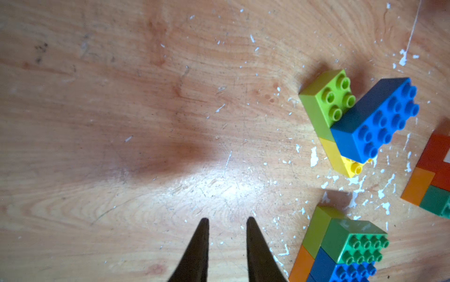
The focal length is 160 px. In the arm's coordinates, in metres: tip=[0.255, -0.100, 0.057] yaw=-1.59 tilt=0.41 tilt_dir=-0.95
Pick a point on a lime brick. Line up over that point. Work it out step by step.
Lime brick: pixel (327, 98)
Spot straight below the gripper: (211, 189)
Offset right in the image: about 0.087 m
Offset up in the image: about 0.070 m
Image right, in the arm's axes = (cos(yaw), sin(yaw)) = (cos(-1.59), sin(-1.59)) = (-0.019, -1.000)
Image up, in the arm's axes = (-sin(yaw), cos(yaw)) = (1.000, -0.019)
Move = offset right * image right + offset up * image up = 0.087 * (-0.019, -1.000) + 0.070 * (1.000, -0.019) = (0.068, -0.088) m
New position = tip + move = (0.255, -0.100) + (0.068, -0.088) = (0.323, -0.188) m
Length of the move = sqrt(0.068^2 + (-0.088)^2) = 0.111 m
Lined up before the move (within 0.02 m)? 0.111 >= 0.02, so no
